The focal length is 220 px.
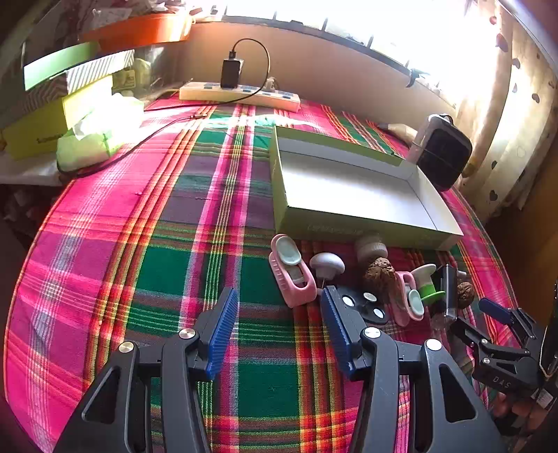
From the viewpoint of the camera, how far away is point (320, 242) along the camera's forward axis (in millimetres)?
180

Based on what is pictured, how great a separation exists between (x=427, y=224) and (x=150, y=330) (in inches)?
12.92

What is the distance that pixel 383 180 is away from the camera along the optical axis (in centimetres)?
28.1

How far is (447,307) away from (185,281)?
0.701 ft

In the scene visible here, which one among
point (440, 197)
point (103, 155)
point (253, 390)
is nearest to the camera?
point (253, 390)

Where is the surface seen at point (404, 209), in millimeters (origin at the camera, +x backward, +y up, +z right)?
(-250, 37, 167)

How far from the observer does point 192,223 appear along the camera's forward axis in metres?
0.17

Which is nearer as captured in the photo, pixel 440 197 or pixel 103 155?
pixel 103 155

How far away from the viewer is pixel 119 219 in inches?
5.88

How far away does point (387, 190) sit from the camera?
0.27 m

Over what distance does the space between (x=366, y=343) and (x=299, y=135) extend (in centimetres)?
24.0

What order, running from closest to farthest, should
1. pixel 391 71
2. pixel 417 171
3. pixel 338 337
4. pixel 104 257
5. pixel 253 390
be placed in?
pixel 338 337
pixel 253 390
pixel 104 257
pixel 417 171
pixel 391 71

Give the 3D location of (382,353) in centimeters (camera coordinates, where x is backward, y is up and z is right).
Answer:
(-6.2, -4.1, 3.7)

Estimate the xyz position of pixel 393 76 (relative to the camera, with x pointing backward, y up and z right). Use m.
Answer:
(-0.435, 0.479, 0.341)

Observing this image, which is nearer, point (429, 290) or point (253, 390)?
point (253, 390)

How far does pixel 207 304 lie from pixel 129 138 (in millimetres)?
256

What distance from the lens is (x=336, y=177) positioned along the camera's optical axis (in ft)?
0.82

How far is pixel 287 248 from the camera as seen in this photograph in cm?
14.3

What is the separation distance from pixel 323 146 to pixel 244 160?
0.343ft

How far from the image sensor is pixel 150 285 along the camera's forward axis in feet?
0.41

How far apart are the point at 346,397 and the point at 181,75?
28.51 inches

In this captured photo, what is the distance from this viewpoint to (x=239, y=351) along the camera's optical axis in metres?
0.12

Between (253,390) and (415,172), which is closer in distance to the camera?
(253,390)
